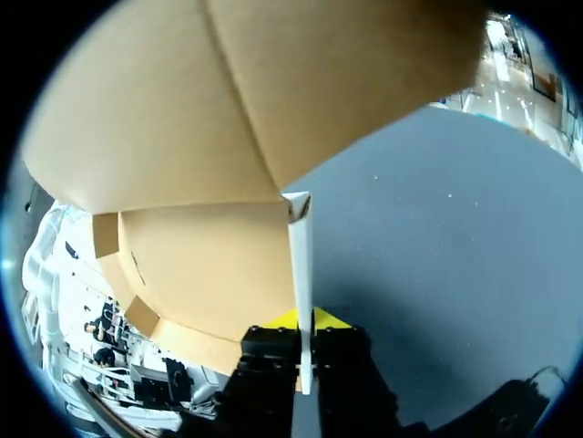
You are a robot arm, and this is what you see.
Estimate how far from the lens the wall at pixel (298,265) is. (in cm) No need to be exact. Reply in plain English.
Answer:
The camera sees the wall at pixel (298,265) at a depth of 7 centimeters.
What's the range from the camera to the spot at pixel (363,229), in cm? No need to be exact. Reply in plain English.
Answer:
In this image, the depth of the spot at pixel (363,229) is roughly 24 centimeters.
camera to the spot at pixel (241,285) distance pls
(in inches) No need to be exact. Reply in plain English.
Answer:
The camera is separated from the spot at pixel (241,285) by 5 inches.
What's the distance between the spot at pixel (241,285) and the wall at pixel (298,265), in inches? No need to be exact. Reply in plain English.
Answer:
In the real scene, the spot at pixel (241,285) and the wall at pixel (298,265) are separated by 3 inches, point to point.
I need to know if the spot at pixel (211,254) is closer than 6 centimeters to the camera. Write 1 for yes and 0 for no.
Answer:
0
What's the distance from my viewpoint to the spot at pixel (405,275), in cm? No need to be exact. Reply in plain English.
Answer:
The camera sees the spot at pixel (405,275) at a depth of 18 centimeters.
